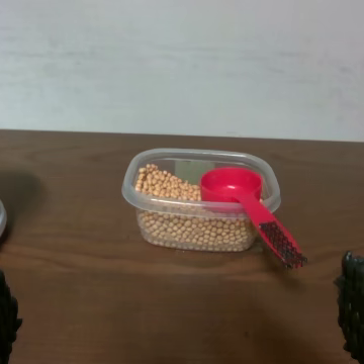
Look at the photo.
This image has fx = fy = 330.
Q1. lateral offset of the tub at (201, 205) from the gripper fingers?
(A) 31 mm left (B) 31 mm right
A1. (B) 31 mm right

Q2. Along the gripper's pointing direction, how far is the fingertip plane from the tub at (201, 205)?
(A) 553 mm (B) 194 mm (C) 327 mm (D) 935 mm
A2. (B) 194 mm

